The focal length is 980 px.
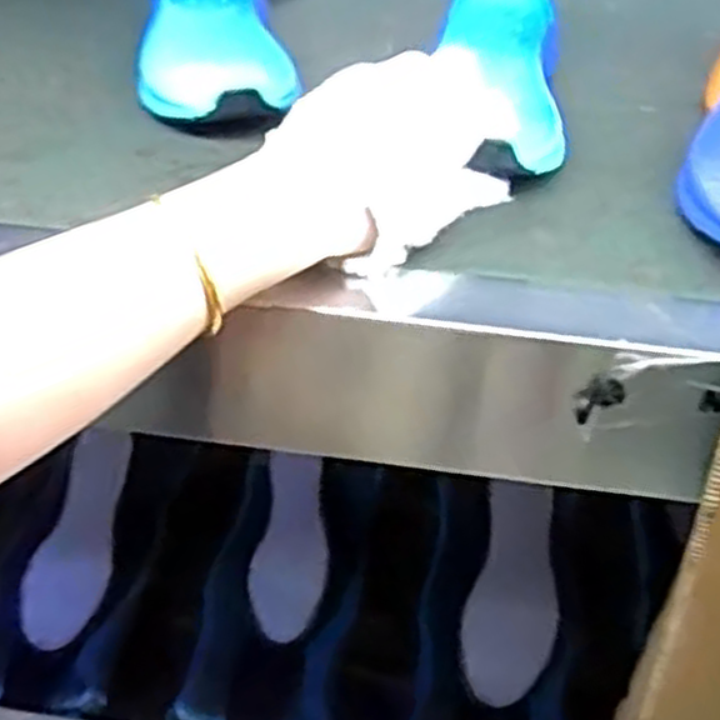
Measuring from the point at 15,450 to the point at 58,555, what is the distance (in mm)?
551

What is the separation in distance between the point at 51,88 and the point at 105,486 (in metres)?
0.39

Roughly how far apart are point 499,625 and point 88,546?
368mm

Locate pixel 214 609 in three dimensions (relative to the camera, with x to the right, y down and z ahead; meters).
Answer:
(-0.129, 0.221, 0.863)

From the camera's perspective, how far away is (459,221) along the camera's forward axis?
1.644 feet

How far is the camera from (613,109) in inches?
24.14

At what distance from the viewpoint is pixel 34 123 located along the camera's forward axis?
575mm

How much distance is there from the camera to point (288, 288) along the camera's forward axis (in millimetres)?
456

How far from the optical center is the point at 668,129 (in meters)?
0.59

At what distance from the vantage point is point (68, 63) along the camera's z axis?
627 millimetres

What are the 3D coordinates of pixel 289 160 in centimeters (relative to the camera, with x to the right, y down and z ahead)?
(-3.1, -8.7, 43.1)

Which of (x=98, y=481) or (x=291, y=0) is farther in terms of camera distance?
(x=98, y=481)

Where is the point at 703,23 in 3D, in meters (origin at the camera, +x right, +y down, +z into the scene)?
(0.253, -0.248, 0.718)

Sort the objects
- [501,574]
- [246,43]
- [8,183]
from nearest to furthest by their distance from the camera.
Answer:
[8,183] → [246,43] → [501,574]

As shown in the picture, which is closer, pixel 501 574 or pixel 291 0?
pixel 291 0

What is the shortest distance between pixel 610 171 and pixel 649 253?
82 millimetres

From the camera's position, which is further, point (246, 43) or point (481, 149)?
point (246, 43)

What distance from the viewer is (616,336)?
1.391 feet

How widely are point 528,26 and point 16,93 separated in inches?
12.80

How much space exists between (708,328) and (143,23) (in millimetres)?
423

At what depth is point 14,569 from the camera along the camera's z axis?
2.861 feet

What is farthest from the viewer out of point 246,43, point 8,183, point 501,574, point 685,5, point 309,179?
point 501,574

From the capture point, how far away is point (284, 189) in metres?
0.42
